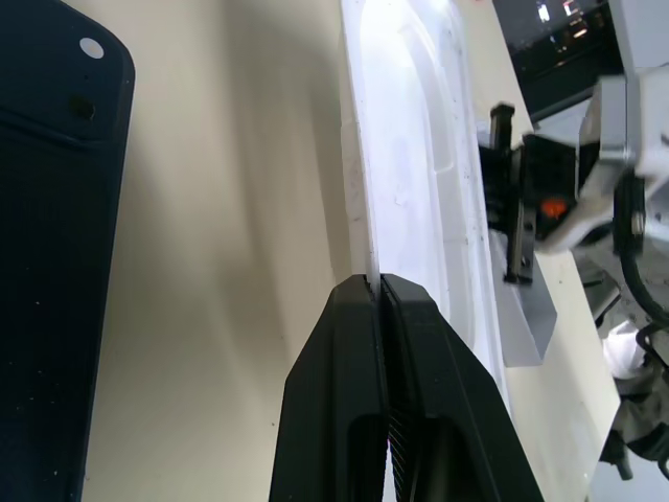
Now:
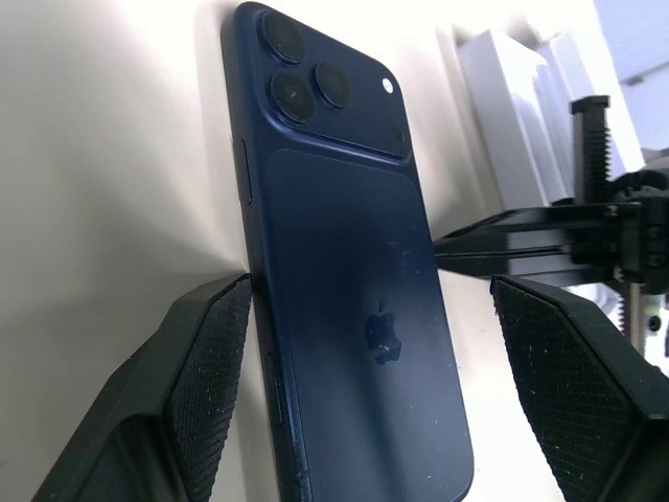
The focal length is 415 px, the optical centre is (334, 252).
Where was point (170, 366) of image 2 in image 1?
on the gripper
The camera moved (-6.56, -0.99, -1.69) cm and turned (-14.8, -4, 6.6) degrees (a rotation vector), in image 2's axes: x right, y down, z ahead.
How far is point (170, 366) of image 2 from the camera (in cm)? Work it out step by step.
Match in image 1: it moves with the camera, so can't triangulate
Estimated depth ≈ 6.2 cm
